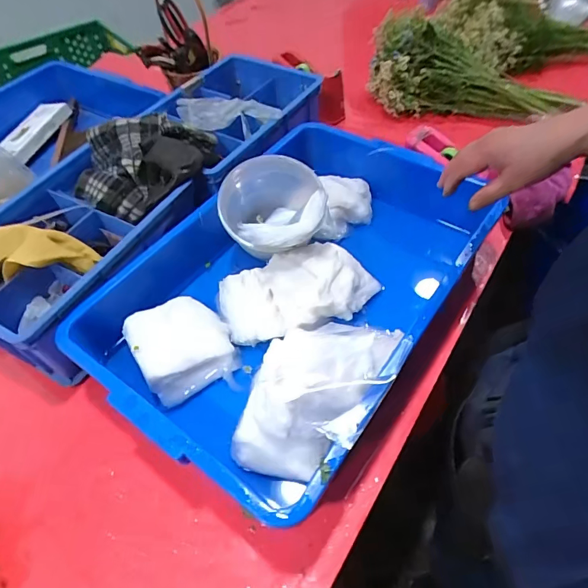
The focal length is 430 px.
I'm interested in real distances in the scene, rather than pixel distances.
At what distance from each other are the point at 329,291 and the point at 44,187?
541 mm

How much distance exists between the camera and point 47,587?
0.494 meters

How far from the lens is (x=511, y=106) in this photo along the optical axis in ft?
3.159

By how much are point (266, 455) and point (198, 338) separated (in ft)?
0.713

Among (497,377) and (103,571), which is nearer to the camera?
(497,377)

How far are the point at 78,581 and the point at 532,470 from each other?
523 millimetres

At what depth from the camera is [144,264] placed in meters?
0.659

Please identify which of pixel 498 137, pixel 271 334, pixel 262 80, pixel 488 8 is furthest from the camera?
pixel 488 8

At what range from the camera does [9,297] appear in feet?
2.037

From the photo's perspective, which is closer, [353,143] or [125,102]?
[353,143]

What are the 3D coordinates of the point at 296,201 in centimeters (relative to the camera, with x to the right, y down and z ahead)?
(0.4, -16.7, 76.8)

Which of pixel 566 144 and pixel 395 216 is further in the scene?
pixel 395 216

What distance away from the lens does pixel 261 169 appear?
0.696m

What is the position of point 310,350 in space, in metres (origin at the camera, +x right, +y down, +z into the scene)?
(0.020, 0.069, 0.523)

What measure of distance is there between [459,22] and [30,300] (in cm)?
130.6

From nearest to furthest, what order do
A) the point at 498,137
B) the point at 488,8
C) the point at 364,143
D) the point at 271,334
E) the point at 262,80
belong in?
the point at 498,137
the point at 271,334
the point at 364,143
the point at 262,80
the point at 488,8

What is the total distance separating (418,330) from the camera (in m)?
0.518

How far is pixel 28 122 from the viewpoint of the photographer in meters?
1.053

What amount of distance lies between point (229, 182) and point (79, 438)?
17.63 inches

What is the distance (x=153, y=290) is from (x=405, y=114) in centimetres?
74.2

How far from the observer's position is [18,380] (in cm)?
65.7

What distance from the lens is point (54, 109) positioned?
3.500ft

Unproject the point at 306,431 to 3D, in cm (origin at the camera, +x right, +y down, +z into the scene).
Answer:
(1.5, 16.4, 50.9)
